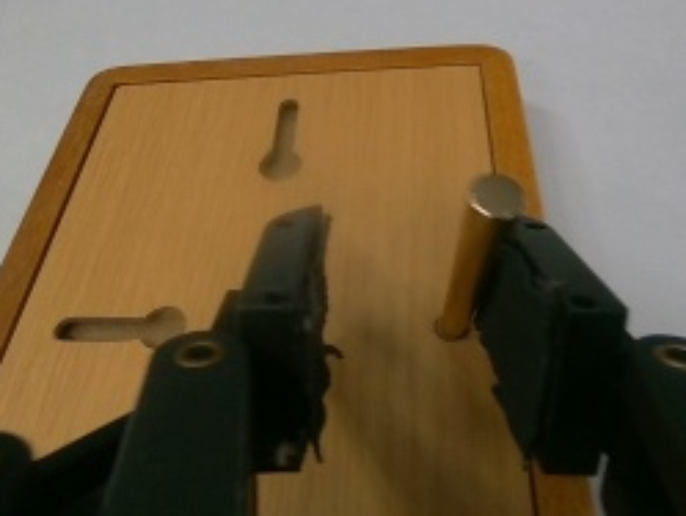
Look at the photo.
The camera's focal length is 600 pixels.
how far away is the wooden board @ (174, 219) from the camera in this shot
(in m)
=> 0.138 metres
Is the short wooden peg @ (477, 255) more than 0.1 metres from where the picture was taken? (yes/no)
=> No
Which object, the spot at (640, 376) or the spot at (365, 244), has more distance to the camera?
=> The spot at (365, 244)
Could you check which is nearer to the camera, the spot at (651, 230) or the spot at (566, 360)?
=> The spot at (566, 360)
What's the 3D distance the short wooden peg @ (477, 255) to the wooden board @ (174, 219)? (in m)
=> 0.080 metres
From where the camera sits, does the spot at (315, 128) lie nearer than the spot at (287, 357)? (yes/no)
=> No
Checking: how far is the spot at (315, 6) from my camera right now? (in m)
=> 0.217 metres
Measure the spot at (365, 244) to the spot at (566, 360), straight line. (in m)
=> 0.064 metres
